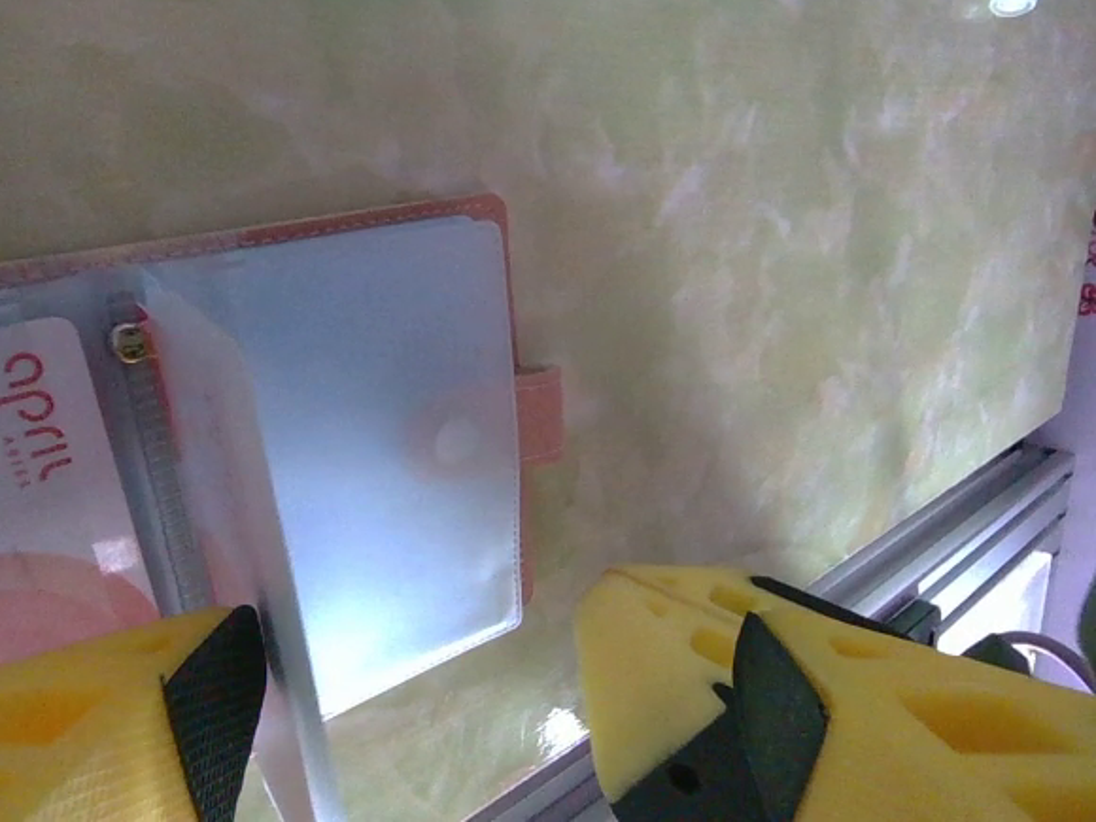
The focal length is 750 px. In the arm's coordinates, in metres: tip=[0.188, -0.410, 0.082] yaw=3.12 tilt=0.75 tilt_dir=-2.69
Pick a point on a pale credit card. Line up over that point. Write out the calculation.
Pale credit card: at (0, 482)
Spot straight below the gripper: (316, 487)
Gap right in the picture ≈ -0.047 m
Gap up in the picture ≈ 0.010 m
Picture right, in the arm's axes = (cos(yaw), sin(yaw)) = (cos(3.12), sin(3.12)) = (-1.000, 0.022)
Picture up, in the arm's axes = (-sin(yaw), cos(yaw)) = (-0.022, -1.000)
Move = gap right × picture right + gap up × picture up = -0.047 × (-1.000, 0.022) + 0.010 × (-0.022, -1.000) = (0.047, -0.011) m
Target = tip + move = (0.188, -0.410) + (0.047, -0.011) = (0.235, -0.421) m
Distance to move = √(0.047² + (-0.011)²) = 0.048 m
Lined up to begin with (within 0.02 m)? 0.048 ≥ 0.02, so no
